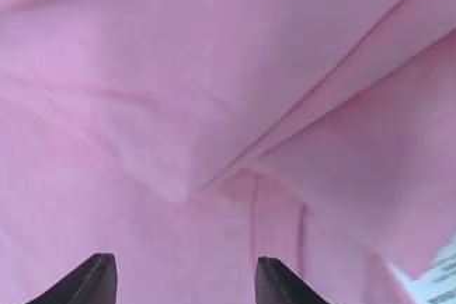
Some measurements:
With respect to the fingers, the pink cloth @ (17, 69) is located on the left.
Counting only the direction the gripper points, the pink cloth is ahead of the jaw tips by 3.9 inches.
